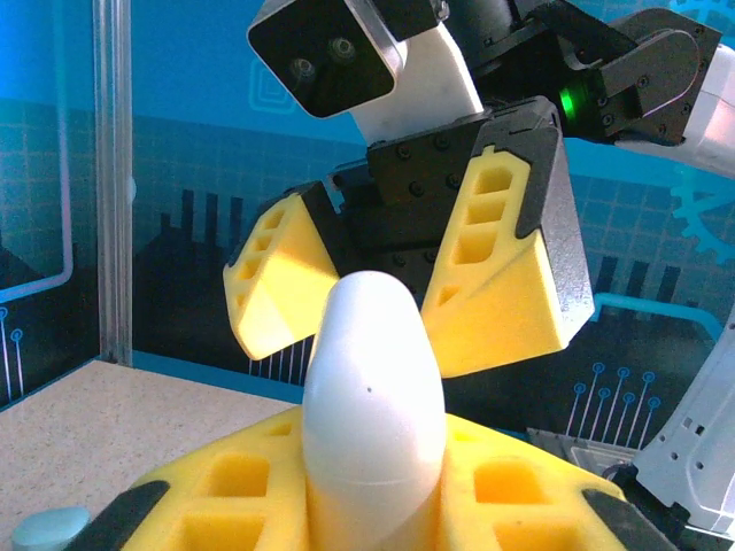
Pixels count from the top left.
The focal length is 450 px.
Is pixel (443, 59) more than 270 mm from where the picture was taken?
no
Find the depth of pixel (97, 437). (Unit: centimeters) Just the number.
56.5
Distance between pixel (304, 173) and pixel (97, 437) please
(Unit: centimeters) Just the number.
45.6
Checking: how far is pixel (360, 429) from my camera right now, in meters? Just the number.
0.058
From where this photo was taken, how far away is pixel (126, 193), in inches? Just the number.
28.7
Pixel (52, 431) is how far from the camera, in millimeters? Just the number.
566
